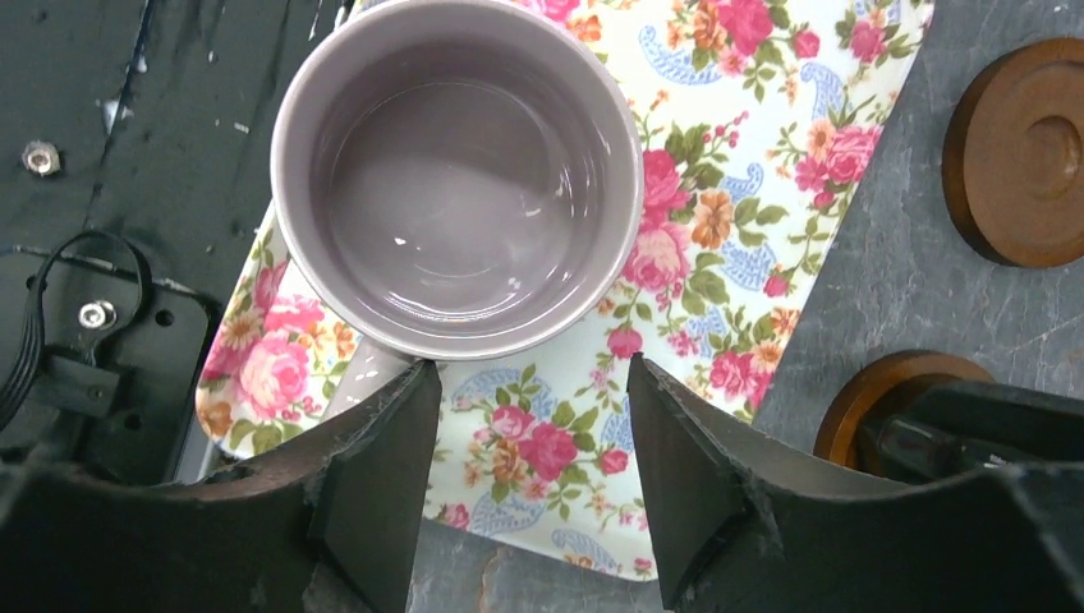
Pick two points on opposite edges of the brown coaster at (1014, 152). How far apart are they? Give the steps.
Physical size ≈ 10.0 cm
Edges: (1013, 52), (1013, 264)
Apparent size = 264 - 52 = 212 px
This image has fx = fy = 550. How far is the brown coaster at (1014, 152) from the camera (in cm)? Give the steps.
Depth = focal length × physical size / apparent size = 550 × 10.0 / 212 = 25.9 cm
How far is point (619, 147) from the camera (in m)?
0.134
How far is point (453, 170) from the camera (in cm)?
15.5
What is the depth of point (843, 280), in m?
0.265
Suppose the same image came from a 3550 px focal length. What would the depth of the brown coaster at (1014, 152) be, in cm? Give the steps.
Depth = focal length × physical size / apparent size = 3550 × 10.0 / 212 = 167.5 cm
